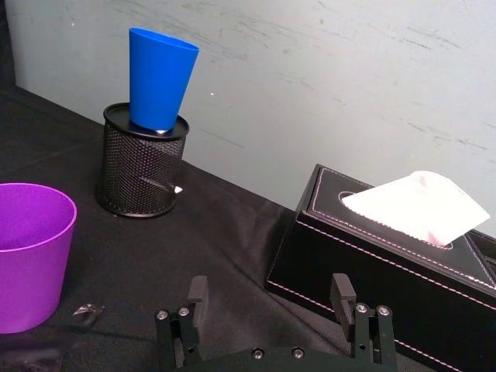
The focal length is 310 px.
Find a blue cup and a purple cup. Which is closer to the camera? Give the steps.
Blue cup: at (163, 60), depth ≈ 25.7 cm
Purple cup: at (36, 212), depth ≈ 20.3 cm
Depths: 20.3 < 25.7
Closer: purple cup
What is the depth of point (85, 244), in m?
0.27
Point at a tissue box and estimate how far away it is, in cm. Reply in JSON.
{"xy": [438, 290], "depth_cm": 24.5}
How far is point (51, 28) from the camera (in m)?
0.78
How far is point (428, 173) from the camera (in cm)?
27.3
